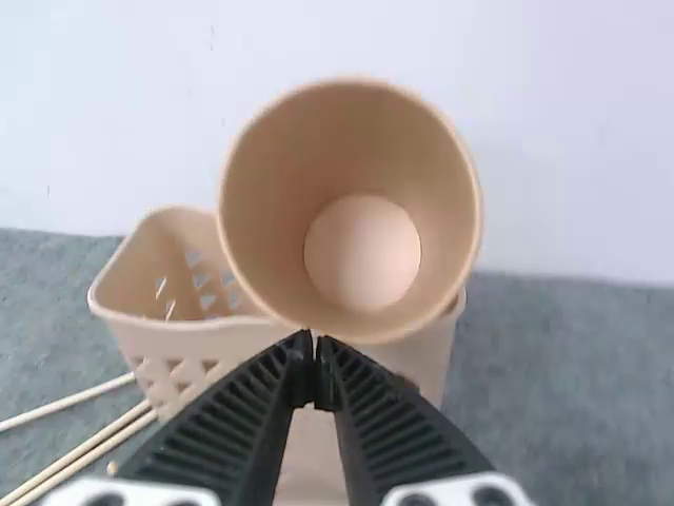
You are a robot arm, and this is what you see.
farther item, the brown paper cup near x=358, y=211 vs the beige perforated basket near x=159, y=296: the beige perforated basket
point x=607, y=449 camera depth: 28 cm
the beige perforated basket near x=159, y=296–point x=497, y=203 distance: 28 cm
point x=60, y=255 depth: 46 cm
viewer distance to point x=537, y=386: 31 cm
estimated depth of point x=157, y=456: 8 cm
